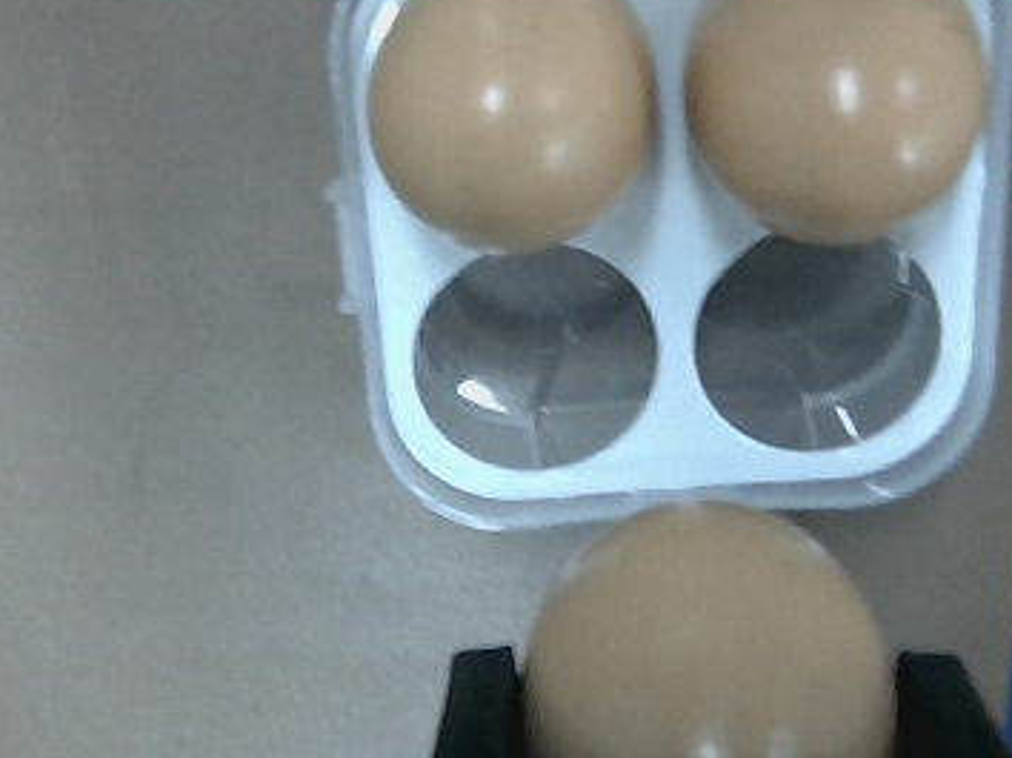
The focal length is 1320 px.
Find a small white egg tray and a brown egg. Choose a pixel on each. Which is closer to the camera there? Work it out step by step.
Small white egg tray: pixel (670, 473), depth ≈ 22.5 cm
Brown egg: pixel (713, 707), depth ≈ 12.9 cm
Compare the depths: 12.9 < 22.5
Closer: brown egg
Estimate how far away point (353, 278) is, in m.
0.23
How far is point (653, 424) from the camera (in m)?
0.22
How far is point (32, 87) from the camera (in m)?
0.23
